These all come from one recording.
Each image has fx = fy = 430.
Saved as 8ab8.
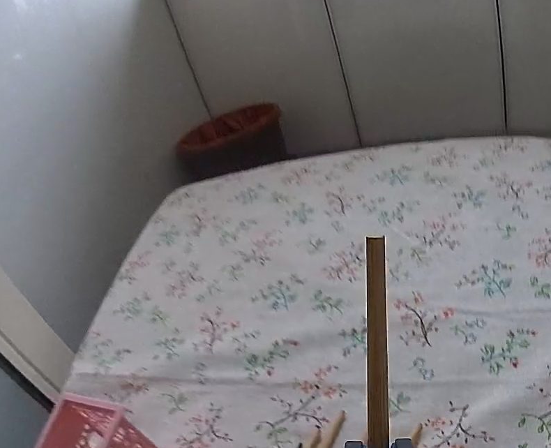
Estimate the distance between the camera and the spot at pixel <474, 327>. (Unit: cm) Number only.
31
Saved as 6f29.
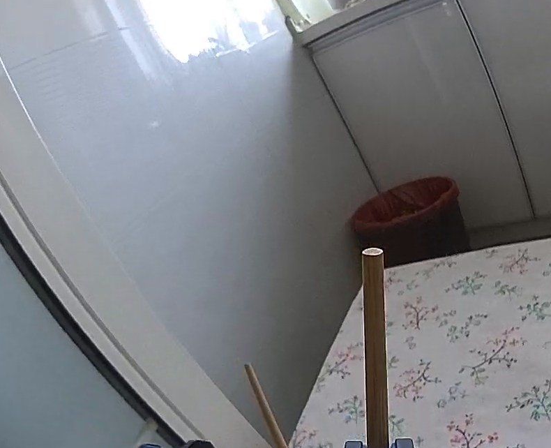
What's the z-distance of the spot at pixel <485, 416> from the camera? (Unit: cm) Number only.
32
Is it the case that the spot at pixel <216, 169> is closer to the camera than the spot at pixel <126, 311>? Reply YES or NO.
NO
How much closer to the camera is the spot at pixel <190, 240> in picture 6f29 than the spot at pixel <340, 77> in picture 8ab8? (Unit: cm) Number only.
42
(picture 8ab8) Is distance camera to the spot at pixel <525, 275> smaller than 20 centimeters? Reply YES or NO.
NO
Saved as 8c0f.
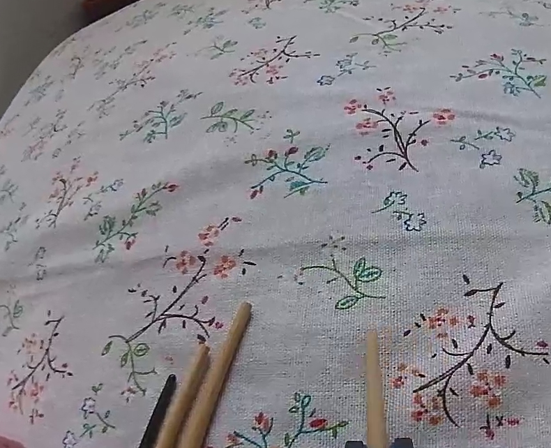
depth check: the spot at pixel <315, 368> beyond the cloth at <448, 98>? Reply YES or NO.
NO
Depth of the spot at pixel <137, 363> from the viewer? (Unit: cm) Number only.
16
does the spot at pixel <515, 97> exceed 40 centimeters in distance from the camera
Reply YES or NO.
NO
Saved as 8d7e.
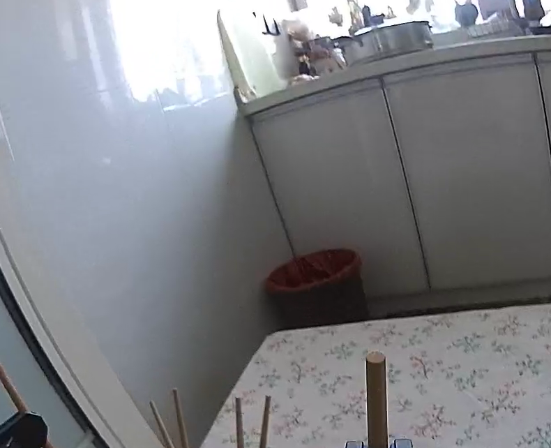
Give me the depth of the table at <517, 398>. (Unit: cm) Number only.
43
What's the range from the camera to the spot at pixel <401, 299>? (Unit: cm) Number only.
125
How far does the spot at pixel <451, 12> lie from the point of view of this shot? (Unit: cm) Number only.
145
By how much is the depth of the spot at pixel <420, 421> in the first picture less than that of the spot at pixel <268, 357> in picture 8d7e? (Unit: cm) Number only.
47
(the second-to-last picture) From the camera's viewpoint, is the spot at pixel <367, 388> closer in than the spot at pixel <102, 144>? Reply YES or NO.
YES
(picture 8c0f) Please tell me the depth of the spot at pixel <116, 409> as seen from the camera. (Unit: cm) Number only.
16
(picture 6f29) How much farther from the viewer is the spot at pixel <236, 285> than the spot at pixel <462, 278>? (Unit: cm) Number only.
18
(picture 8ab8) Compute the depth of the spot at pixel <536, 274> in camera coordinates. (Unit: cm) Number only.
33
